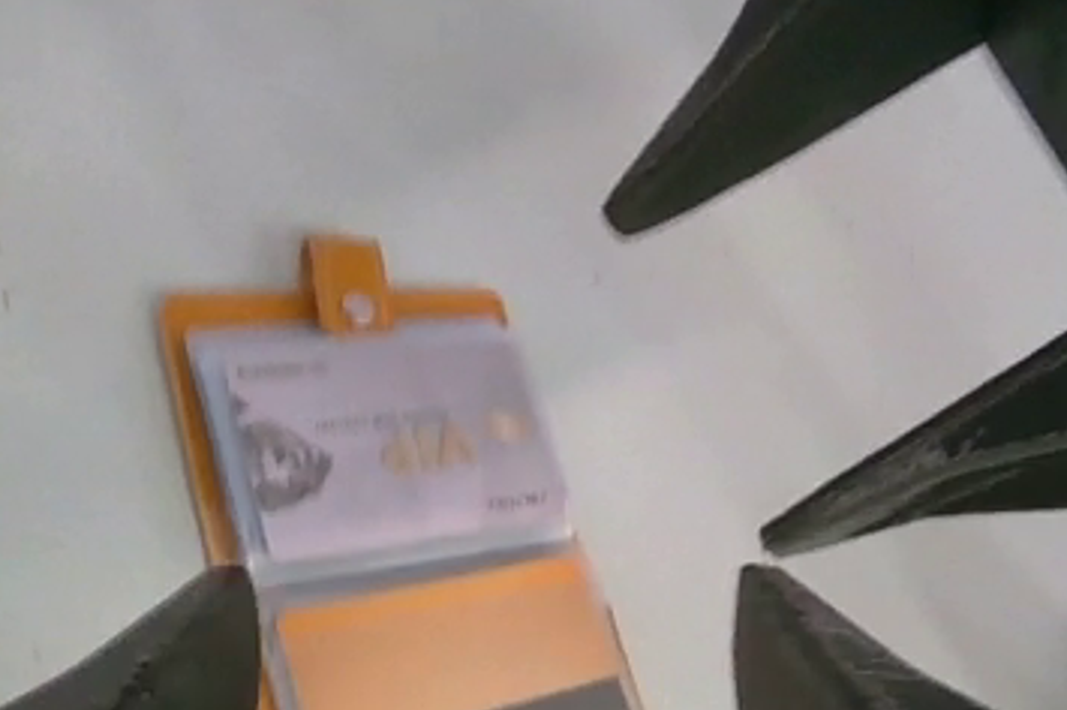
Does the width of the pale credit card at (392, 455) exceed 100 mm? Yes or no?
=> No.
